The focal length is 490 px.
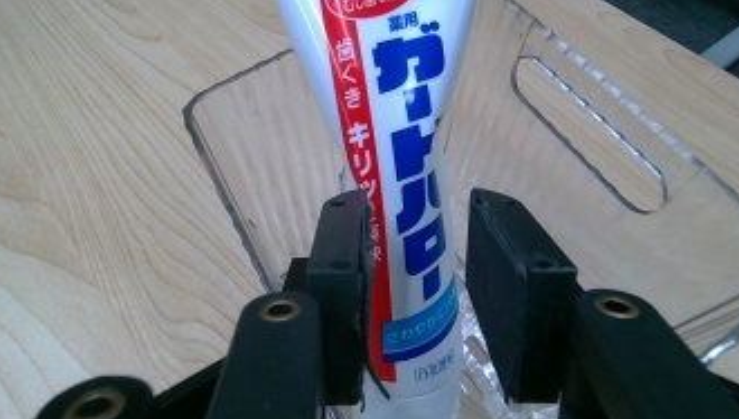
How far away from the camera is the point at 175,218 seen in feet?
0.74

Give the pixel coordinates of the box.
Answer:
(621, 184)

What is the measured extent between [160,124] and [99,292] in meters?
0.09

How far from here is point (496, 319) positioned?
0.278 feet

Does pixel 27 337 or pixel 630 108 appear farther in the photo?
pixel 630 108

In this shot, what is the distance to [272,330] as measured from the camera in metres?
0.07

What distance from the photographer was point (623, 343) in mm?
61

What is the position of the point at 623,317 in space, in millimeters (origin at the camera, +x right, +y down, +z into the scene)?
(35, 15, 66)

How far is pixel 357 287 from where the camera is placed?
0.07m

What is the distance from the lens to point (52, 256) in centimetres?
21.4

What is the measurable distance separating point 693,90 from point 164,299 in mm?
300

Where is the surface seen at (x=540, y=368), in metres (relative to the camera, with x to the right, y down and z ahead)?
(0.027, 0.025, 0.077)

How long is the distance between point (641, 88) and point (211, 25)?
10.11 inches

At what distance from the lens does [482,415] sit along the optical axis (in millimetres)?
185

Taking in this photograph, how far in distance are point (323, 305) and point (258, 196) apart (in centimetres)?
8.0

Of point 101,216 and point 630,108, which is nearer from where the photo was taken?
point 101,216

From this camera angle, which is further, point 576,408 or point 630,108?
point 630,108

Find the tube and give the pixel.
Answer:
(397,137)

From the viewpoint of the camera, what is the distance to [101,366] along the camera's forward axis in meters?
0.19
